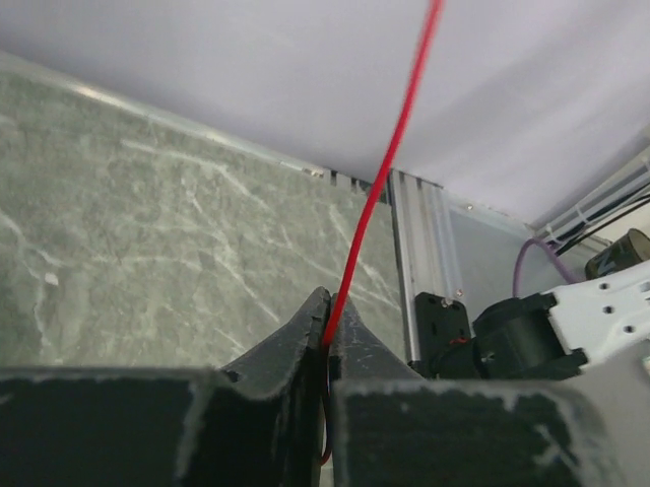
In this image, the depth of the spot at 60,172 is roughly 383 mm.
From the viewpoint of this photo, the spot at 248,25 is 437 mm away.
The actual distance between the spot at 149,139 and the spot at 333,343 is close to 409 mm.
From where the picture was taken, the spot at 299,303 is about 419 mm away.
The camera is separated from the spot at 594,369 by 574 mm.
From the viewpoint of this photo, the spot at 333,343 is 97 mm away.
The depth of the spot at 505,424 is 31 mm.
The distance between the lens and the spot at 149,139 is 445 mm.
